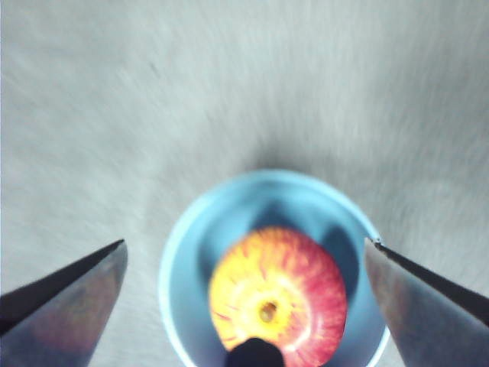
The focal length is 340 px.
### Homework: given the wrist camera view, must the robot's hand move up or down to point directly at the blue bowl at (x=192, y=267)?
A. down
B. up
A. down

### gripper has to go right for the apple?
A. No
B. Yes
B. Yes

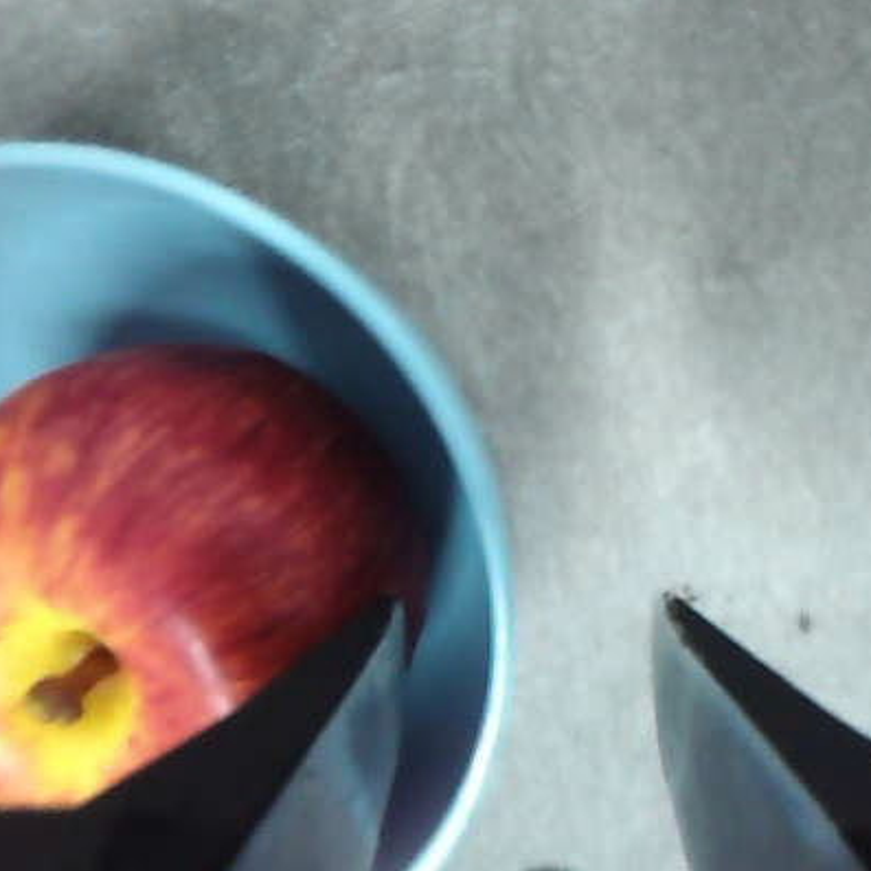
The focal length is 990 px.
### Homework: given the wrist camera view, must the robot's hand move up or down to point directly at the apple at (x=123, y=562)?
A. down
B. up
B. up

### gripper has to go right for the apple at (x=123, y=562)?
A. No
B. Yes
A. No

